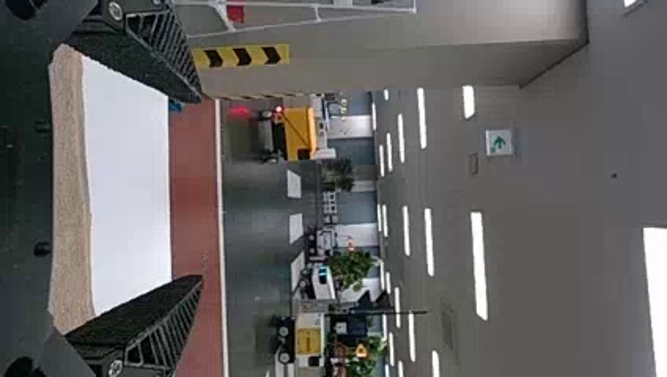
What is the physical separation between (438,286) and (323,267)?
2.61 m

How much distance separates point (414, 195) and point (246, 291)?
4.82 meters

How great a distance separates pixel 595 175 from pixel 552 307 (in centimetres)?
112.3

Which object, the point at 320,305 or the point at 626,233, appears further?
the point at 320,305

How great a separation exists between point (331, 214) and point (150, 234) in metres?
12.88

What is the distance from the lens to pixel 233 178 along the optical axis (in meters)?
3.60

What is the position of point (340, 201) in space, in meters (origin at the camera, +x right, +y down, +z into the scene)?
(0.076, 0.574, 13.326)

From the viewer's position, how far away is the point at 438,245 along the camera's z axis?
5883 mm

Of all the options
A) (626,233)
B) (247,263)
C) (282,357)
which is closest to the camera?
(626,233)

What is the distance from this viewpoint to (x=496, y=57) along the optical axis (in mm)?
2345

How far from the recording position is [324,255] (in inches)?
374.86

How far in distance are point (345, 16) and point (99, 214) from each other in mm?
2075

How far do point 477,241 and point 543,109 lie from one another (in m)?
1.85

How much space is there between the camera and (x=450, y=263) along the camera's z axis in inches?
206.04

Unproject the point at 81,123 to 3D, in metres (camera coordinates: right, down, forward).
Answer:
(-0.309, -0.077, 0.405)

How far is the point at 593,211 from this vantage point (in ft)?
7.05

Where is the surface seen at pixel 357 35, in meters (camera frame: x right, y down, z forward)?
(0.122, -0.964, 2.158)

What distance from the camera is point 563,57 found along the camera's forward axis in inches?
92.16

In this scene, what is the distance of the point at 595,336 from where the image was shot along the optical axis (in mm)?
2186

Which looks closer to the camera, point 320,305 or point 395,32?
point 395,32

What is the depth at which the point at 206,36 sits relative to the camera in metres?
2.15

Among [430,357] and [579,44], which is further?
[430,357]

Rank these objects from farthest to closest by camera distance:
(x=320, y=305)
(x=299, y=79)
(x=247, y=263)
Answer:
(x=320, y=305) > (x=247, y=263) > (x=299, y=79)
